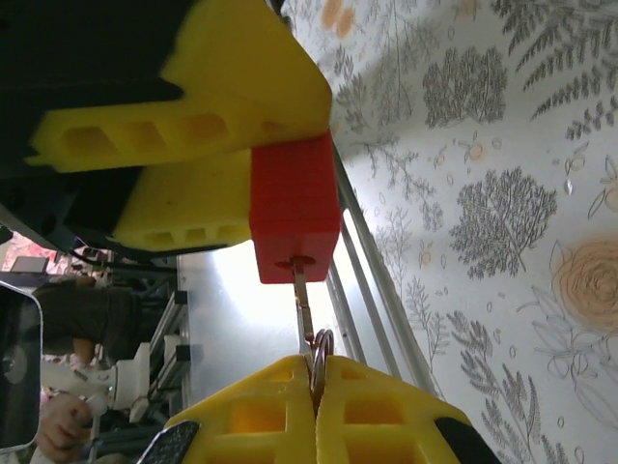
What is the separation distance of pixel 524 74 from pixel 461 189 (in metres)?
0.069

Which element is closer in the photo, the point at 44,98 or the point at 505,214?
the point at 44,98

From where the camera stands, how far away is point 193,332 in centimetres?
70.3

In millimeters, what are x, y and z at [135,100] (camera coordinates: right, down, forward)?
(-33, -25, 70)

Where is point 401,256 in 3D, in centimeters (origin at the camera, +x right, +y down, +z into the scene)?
(6.3, 1.7, 26.5)

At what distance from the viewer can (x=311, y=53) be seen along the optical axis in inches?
16.58

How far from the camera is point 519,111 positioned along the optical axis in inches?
7.92

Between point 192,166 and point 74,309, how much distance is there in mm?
2723

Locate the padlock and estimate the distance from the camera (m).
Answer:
[294, 208], 0.082 m

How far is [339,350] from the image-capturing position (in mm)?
313

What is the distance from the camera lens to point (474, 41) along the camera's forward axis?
23.1cm

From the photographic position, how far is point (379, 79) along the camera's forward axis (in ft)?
1.013

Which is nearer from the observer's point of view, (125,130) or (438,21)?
(125,130)

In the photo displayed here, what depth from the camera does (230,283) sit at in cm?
56.2

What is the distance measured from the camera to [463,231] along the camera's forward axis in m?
0.223

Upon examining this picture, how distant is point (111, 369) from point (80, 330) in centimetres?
181.6

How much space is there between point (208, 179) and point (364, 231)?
0.641ft
